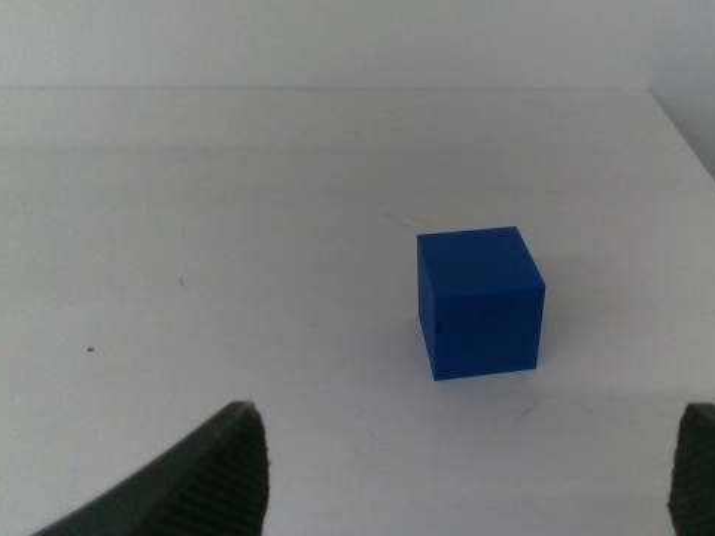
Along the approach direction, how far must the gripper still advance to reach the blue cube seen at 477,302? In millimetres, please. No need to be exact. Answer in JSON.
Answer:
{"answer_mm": 165}
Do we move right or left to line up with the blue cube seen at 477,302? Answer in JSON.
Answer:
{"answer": "right"}
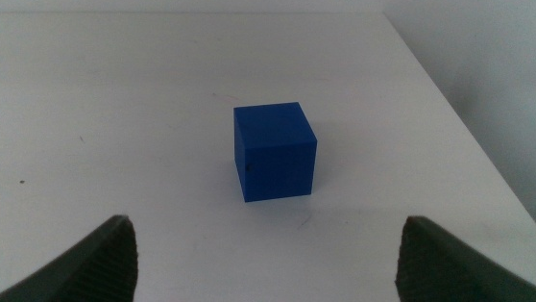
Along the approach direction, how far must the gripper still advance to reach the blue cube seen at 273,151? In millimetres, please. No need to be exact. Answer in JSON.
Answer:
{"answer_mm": 164}
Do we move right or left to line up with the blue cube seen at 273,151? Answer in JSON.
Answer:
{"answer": "right"}
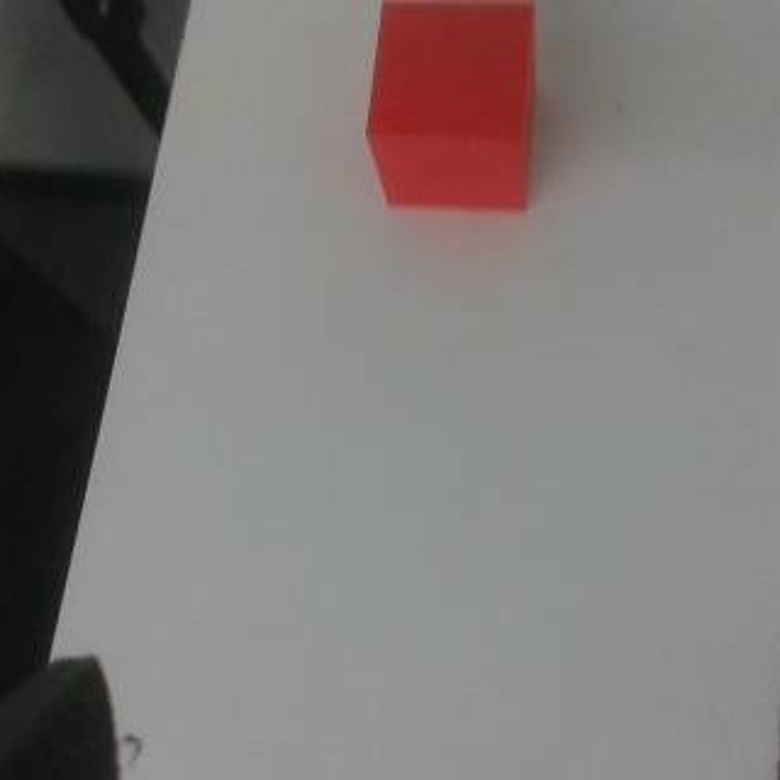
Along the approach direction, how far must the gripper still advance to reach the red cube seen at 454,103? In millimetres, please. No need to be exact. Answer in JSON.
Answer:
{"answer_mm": 256}
